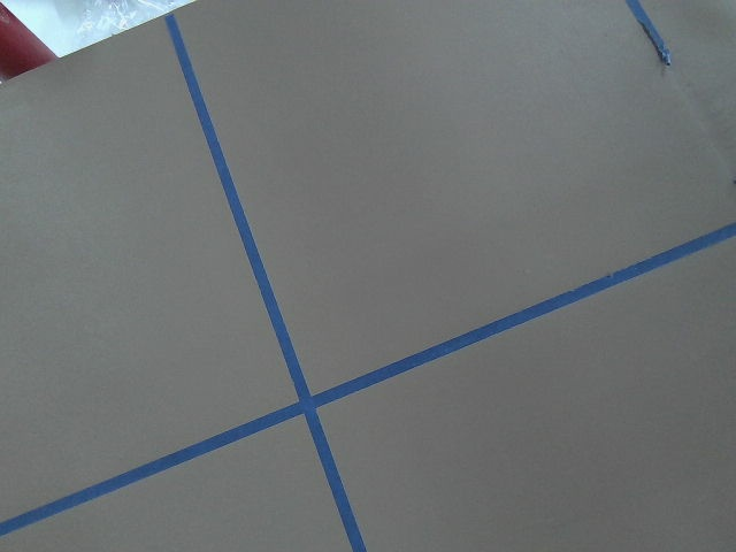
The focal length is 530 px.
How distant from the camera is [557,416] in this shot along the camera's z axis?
412mm

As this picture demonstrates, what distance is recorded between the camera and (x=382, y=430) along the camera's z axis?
42.0 centimetres

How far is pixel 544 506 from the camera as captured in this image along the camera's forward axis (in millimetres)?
400

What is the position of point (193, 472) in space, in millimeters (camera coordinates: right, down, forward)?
(-139, 153, 424)

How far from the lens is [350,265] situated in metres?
0.449

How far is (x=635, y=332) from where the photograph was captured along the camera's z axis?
0.420m

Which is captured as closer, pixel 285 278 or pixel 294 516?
pixel 294 516

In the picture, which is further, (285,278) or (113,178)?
(113,178)

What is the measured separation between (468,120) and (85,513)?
17.85 inches

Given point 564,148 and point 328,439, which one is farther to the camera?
point 564,148

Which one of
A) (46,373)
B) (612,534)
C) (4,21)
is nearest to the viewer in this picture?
(612,534)

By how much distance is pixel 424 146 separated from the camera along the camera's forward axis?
18.34 inches

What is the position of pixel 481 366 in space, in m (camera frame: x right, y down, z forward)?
(0.089, 0.069, 0.424)

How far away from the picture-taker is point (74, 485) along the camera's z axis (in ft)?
1.407

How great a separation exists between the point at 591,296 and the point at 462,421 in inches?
5.66

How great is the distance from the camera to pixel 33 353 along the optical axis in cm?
45.4

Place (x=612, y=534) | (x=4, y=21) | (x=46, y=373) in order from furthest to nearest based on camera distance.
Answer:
1. (x=4, y=21)
2. (x=46, y=373)
3. (x=612, y=534)

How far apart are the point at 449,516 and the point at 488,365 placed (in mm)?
118

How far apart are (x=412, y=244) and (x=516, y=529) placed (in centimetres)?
23.4

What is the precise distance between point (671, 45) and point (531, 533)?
1.398ft

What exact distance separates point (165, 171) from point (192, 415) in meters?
0.216

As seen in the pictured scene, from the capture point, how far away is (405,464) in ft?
1.356

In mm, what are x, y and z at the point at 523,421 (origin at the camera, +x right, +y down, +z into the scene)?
(120, 110, 413)
